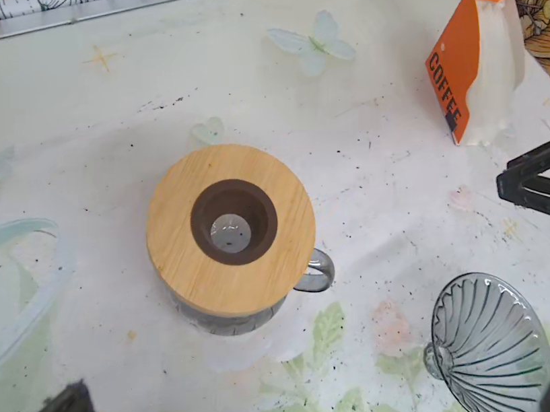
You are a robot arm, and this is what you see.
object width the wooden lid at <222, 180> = 11.6 cm
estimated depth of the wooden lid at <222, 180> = 33.8 cm
